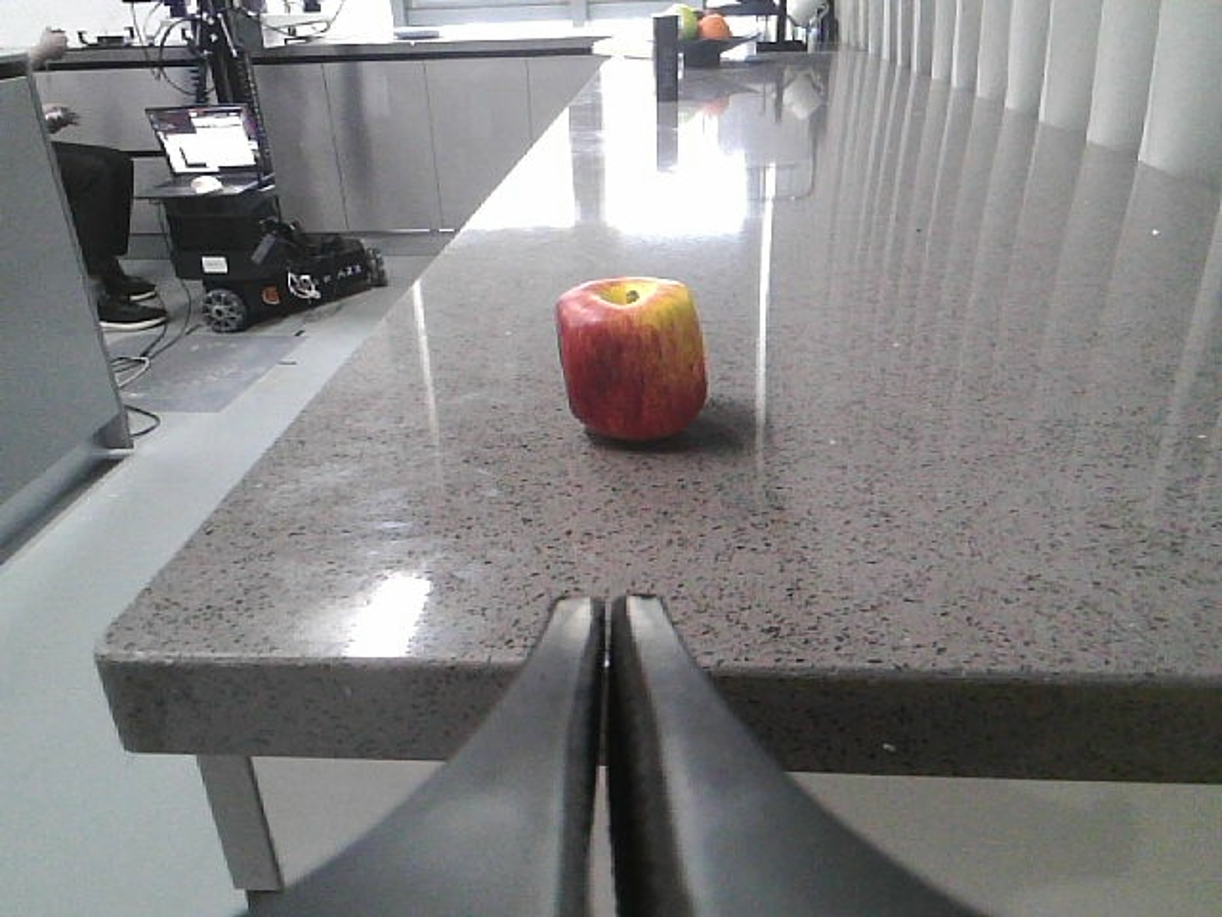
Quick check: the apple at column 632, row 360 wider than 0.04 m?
Yes
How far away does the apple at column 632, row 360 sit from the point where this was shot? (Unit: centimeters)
Roughly 38.8 cm
